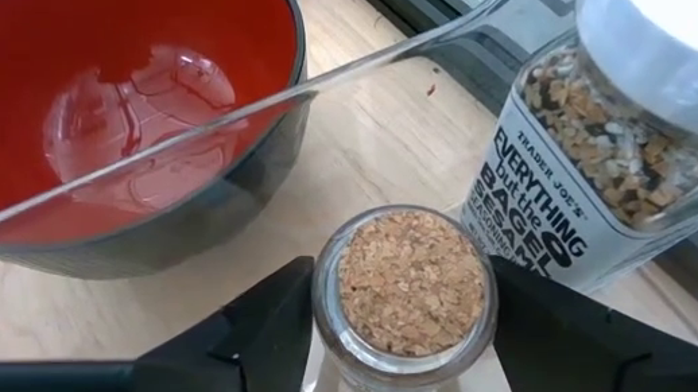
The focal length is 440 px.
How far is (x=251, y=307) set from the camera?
7.5 cm

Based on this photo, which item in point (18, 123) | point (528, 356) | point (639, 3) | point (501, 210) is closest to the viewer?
point (639, 3)

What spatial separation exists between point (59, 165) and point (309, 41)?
0.127 meters

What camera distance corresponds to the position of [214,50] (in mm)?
156

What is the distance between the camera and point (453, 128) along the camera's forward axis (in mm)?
185

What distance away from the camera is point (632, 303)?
146 mm

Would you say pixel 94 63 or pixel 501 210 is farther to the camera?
pixel 94 63

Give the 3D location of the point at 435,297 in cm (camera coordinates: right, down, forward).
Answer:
(1.6, 1.9, 8.1)

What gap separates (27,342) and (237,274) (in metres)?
0.074

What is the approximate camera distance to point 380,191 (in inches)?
6.78

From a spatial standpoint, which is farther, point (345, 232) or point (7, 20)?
point (7, 20)

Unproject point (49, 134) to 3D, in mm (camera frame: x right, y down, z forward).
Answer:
(-99, -20, 144)

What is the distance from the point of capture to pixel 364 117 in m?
0.192

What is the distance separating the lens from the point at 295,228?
6.56 inches

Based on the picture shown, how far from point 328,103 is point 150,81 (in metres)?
0.074

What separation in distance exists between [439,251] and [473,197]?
0.163 ft

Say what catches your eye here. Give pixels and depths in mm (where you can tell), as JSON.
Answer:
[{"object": "white-lidded seasoning jar", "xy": [623, 154], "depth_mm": 73}, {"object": "clear container", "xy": [394, 54]}]

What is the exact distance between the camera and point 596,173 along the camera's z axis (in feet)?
0.258
